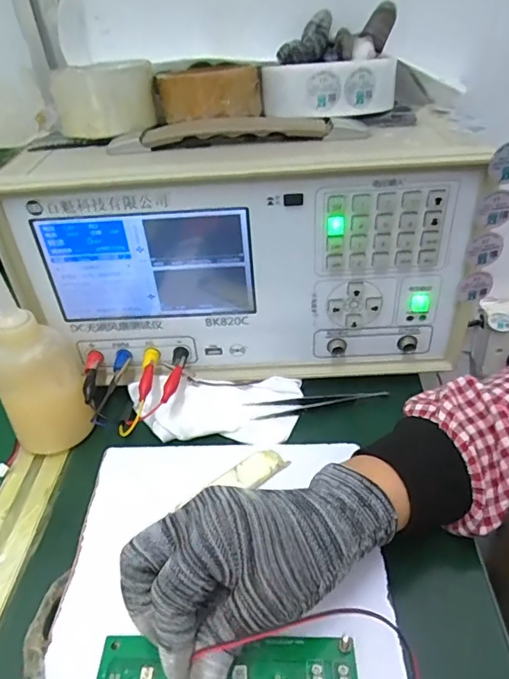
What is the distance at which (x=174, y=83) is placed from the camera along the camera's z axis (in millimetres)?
377

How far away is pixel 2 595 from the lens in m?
0.31

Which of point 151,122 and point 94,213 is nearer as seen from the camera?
point 94,213

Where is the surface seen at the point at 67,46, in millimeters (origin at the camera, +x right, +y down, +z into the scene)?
(-161, -252, 423)

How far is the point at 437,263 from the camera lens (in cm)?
36.6

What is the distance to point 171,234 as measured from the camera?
0.36 m

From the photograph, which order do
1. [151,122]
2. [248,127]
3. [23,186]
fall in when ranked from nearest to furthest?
[23,186]
[248,127]
[151,122]

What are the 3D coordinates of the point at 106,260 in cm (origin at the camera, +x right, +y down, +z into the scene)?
(-11.3, -6.0, 37.3)

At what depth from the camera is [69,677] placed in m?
0.26

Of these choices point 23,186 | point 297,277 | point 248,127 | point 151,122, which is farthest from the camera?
point 297,277

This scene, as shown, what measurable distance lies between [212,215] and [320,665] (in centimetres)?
28.2

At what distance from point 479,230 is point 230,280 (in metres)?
0.18

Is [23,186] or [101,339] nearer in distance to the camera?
[23,186]

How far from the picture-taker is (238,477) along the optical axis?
345mm

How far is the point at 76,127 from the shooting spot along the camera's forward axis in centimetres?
38.3

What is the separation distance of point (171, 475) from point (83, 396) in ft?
0.32

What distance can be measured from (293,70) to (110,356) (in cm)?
27.5

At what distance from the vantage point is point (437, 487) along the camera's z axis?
0.30 meters

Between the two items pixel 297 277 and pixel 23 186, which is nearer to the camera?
pixel 23 186

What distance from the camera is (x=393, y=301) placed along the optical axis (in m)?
0.39

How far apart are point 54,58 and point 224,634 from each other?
473 mm

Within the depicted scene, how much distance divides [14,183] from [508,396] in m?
0.36

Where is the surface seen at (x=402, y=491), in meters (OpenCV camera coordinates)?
(0.084, 0.086, 0.278)
